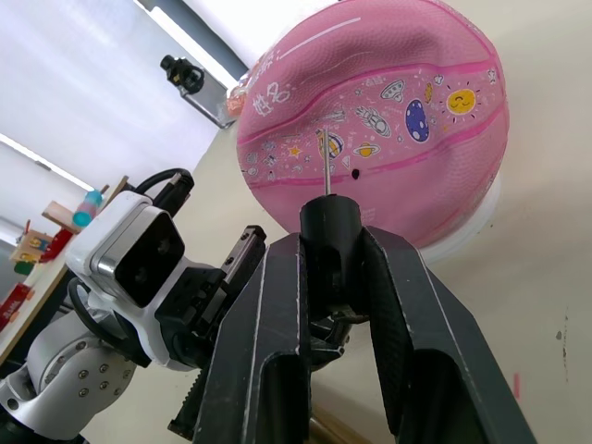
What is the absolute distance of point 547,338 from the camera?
17.8cm

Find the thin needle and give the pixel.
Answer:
(326, 169)

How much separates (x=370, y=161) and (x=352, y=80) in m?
0.053

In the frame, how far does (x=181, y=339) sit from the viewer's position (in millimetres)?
203

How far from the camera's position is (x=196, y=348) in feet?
0.664

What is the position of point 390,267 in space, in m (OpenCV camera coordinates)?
(0.019, 0.010, 0.073)

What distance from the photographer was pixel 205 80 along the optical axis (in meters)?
0.823

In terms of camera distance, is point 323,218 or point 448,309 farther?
point 323,218

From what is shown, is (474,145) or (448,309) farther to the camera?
(474,145)

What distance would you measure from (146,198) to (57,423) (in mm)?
161

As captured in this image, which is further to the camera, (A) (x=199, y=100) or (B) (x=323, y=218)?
(A) (x=199, y=100)

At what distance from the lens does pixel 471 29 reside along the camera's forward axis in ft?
0.596

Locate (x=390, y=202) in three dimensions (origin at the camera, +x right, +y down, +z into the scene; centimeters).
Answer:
(5.5, -1.1, 21.6)

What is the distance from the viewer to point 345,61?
19.8 centimetres

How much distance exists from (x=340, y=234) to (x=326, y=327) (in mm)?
93

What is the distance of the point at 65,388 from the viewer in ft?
0.738

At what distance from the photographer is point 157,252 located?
0.632ft

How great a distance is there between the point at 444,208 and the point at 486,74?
7.1 cm
